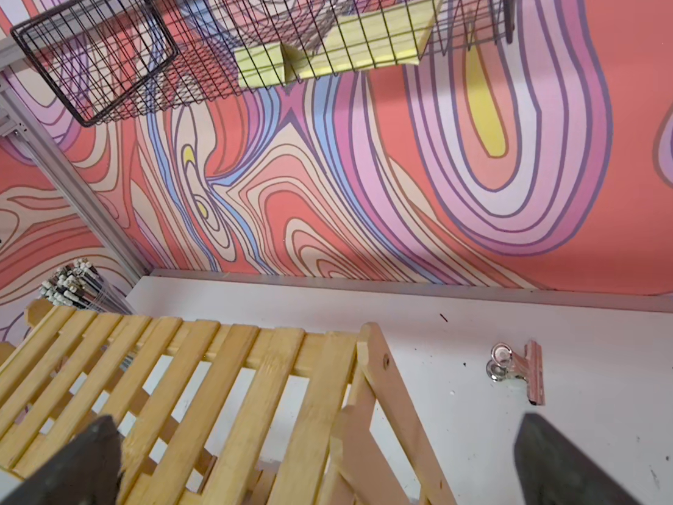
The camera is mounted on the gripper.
**Question:** What's the lateral misalignment of the binder clip near (518, 366) relative to the jaws? Round it. Use a full sentence.
**Answer:** The arm's lateral step to align the jaws with the binder clip near (518, 366) is 8 in right.

**Question:** Question for the scene: gripper goes 15 in ahead in its facing direction — is the binder clip near (518, 366) still beyond it?
**Answer:** no

